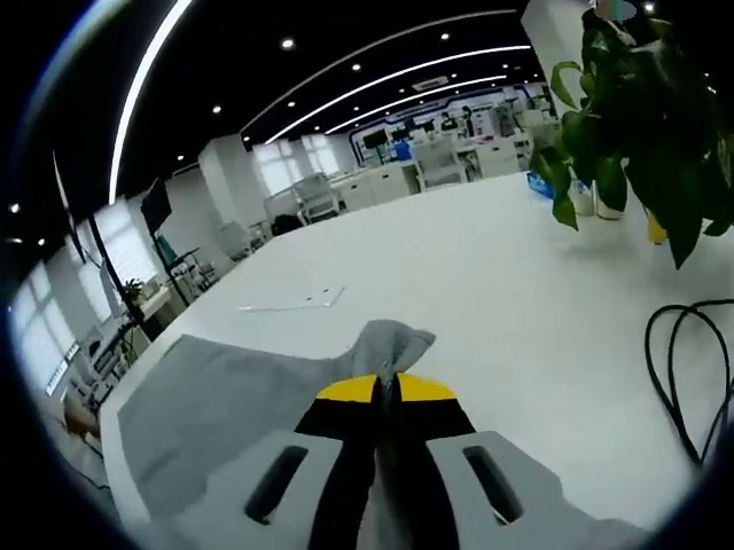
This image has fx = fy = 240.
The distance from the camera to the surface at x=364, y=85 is 3.96 m.
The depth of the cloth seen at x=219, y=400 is 0.24 m.
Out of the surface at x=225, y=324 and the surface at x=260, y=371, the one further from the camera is the surface at x=225, y=324.
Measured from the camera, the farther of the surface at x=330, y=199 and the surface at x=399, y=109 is the surface at x=399, y=109.
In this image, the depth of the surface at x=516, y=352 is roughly 0.18 m.
